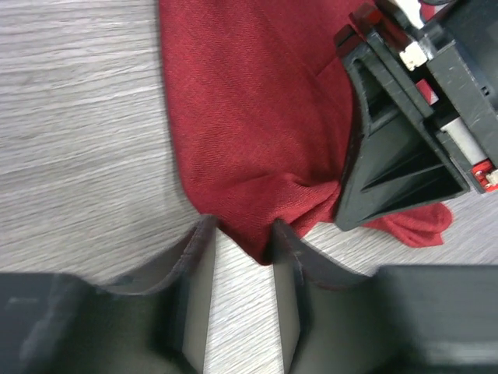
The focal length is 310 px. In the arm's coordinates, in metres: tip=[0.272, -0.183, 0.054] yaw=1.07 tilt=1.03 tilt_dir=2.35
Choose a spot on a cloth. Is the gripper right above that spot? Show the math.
Cloth: at (258, 89)
Going straight down, the gripper lands at: (236, 225)
Error right in the image ≈ 0.026 m
Error up in the image ≈ 0.086 m
Image right, in the arm's axes = (cos(yaw), sin(yaw)) = (cos(1.07), sin(1.07)) = (0.480, 0.877)
Image up, in the arm's axes = (-sin(yaw), cos(yaw)) = (-0.877, 0.480)
Move = error right × image right + error up × image up = 0.026 × (0.480, 0.877) + 0.086 × (-0.877, 0.480) = (-0.063, 0.064) m
Target = tip + move = (0.272, -0.183) + (-0.063, 0.064) = (0.209, -0.119) m
Length of the move = √((-0.063)² + 0.064²) = 0.090 m
Lined up (within 0.02 m)? 0.090 ≥ 0.02, so no
